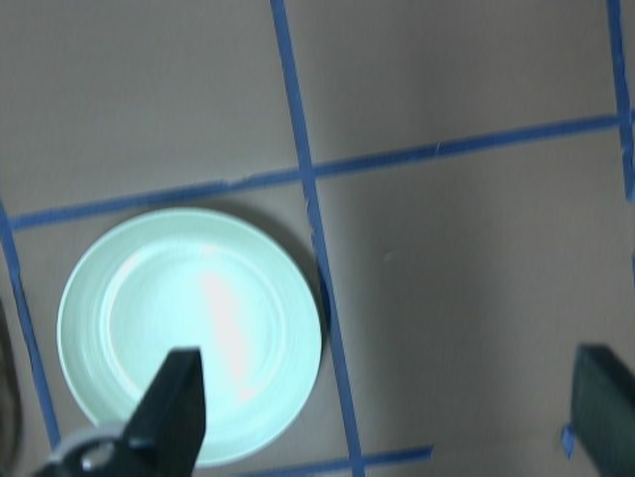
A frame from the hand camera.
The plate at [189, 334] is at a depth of 48.7 centimetres.
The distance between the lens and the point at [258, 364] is 48.9 centimetres.
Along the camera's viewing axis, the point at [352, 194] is 46.4 centimetres out.
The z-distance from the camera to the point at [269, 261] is 46.3 centimetres.
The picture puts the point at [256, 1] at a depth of 44.1 centimetres.
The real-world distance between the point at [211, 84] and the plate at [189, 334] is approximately 19.2 centimetres.
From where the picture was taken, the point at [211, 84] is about 45.4 centimetres away.
